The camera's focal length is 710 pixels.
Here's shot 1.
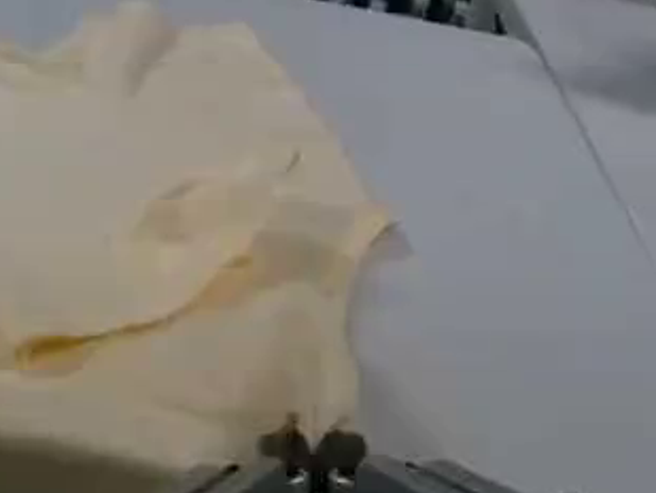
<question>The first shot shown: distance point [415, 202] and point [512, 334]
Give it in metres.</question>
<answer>0.111</answer>
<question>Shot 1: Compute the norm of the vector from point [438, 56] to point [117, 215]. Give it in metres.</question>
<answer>0.374</answer>
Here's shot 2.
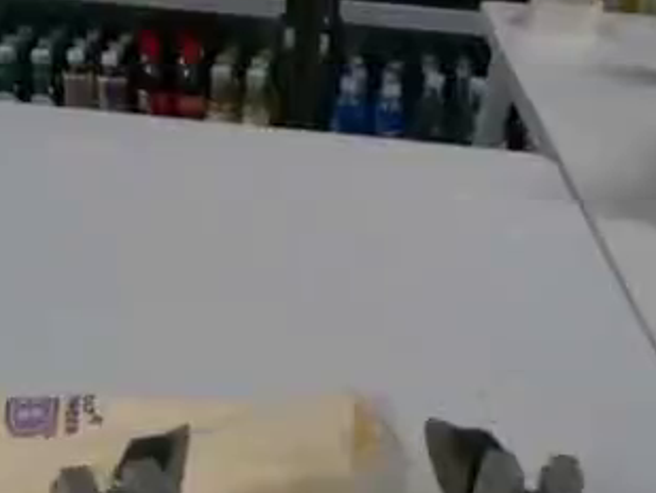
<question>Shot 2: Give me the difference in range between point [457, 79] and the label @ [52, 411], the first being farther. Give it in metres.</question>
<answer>1.062</answer>
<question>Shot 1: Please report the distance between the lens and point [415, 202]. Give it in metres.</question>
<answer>0.417</answer>
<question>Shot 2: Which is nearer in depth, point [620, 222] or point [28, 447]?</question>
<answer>point [28, 447]</answer>
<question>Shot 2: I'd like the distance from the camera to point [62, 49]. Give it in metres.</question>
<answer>1.416</answer>
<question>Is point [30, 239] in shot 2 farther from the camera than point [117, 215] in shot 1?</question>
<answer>yes</answer>
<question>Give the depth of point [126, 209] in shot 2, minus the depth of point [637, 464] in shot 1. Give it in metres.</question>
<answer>0.212</answer>
